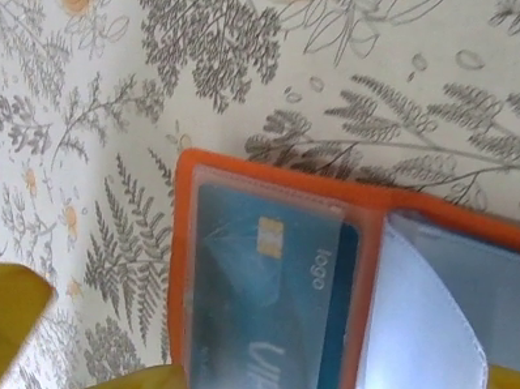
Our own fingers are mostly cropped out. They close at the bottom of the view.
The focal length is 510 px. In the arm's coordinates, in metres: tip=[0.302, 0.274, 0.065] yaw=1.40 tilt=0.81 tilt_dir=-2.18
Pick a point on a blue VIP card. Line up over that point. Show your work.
Blue VIP card: pixel (276, 261)
Spot straight below the gripper: (415, 333)
Error right in the picture ~ -0.044 m
Error up in the picture ~ 0.010 m
Picture right, in the arm's axes = (cos(yaw), sin(yaw)) = (cos(1.40), sin(1.40)) = (0.170, 0.985)
Picture up, in the arm's axes = (-sin(yaw), cos(yaw)) = (-0.985, 0.170)
Move = error right * picture right + error up * picture up = -0.044 * (0.170, 0.985) + 0.010 * (-0.985, 0.170) = (-0.017, -0.042) m
New position = tip + move = (0.302, 0.274) + (-0.017, -0.042) = (0.285, 0.232) m
Length of the move = sqrt((-0.017)**2 + (-0.042)**2) = 0.045 m
Lined up to begin with (within 0.02 m)? 0.045 >= 0.02, so no
